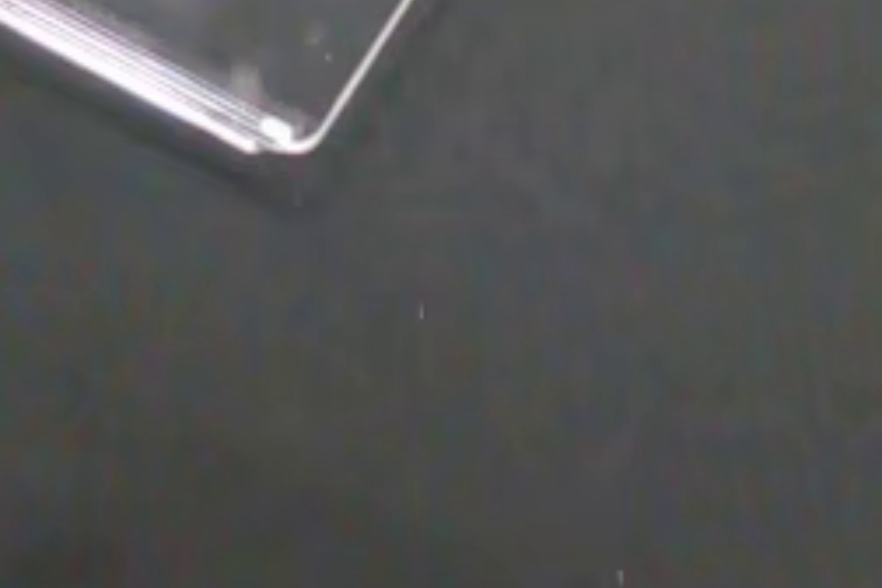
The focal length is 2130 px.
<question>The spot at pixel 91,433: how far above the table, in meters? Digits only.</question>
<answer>0.000</answer>
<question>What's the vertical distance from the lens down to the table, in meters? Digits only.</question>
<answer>0.378</answer>
